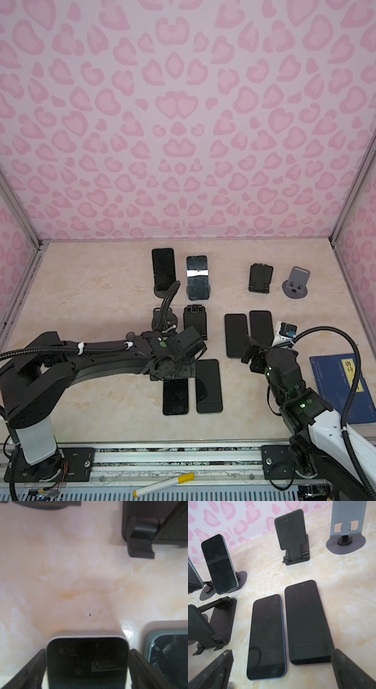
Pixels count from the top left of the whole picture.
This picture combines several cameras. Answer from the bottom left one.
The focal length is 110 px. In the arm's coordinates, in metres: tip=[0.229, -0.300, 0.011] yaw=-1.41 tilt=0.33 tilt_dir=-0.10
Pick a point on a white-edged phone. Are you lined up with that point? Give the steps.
White-edged phone: at (87, 663)
Spot straight below the gripper: (86, 655)
Error right in the image ≈ 0.000 m
Error up in the image ≈ -0.005 m
Image right, in the arm's axes = (cos(yaw), sin(yaw)) = (cos(-1.41), sin(-1.41)) = (0.160, -0.987)
Image up, in the arm's axes = (-sin(yaw), cos(yaw)) = (0.987, 0.160)
Move = error right · image right + error up · image up = 0.000 · (0.160, -0.987) + (-0.005) · (0.987, 0.160) = (-0.005, -0.001) m
Goal = tip + move = (0.229, -0.300) + (-0.005, -0.001) = (0.224, -0.301) m
Length of the move = √((-0.005)² + (-0.001)²) = 0.005 m
Lined up (within 0.02 m)? 0.005 < 0.02, so yes
